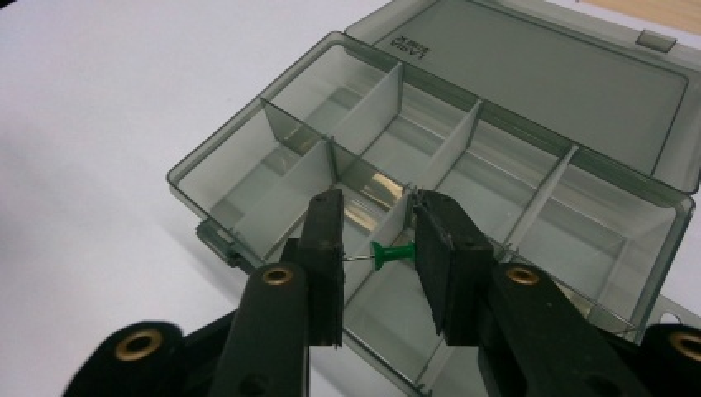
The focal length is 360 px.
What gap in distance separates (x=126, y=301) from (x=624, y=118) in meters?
0.30

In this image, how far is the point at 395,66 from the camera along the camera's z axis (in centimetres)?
19.2

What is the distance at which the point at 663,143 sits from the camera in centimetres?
20.2

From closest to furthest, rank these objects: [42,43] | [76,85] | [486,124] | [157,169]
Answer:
1. [486,124]
2. [157,169]
3. [76,85]
4. [42,43]

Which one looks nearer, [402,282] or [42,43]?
[402,282]

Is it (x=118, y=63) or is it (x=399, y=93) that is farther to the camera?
(x=118, y=63)

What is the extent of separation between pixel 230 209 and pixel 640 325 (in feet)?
0.63

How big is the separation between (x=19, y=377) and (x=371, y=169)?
0.637 feet

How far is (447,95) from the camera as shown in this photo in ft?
0.63

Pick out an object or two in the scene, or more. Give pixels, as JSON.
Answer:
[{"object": "green pushpin", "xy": [395, 253]}]

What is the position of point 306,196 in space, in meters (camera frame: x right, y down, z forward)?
(-0.023, -0.001, 0.189)

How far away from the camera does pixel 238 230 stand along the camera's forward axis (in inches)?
6.07

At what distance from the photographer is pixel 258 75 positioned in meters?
0.26

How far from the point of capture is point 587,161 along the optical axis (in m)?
0.16

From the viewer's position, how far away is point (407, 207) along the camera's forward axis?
0.550 feet

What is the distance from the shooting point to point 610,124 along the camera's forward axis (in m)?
0.21

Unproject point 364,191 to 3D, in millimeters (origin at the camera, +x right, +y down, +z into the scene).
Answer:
(8, -4, 195)

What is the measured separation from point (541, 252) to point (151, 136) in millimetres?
245
